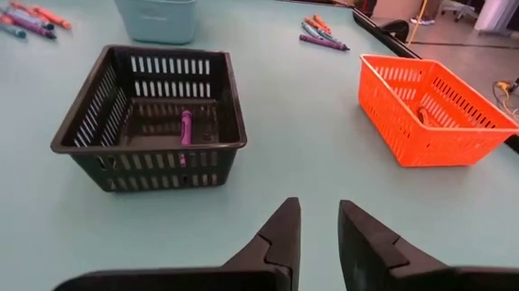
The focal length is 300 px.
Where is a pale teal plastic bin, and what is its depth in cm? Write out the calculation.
Pixel: (157, 20)
Endpoints: (123, 21), (194, 21)
Size in the image = 194 − 123 = 71 px
True size ≈ 9.0 cm
Distance from the camera = focal length × true size / size in the image = 300 × 9.0 / 71 = 38.0 cm
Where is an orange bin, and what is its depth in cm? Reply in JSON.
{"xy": [410, 89], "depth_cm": 38.4}
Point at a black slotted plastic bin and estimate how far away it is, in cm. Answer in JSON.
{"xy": [147, 83], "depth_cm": 29.5}
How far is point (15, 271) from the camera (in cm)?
16.4
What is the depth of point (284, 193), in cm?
24.1
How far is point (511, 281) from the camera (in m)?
0.038
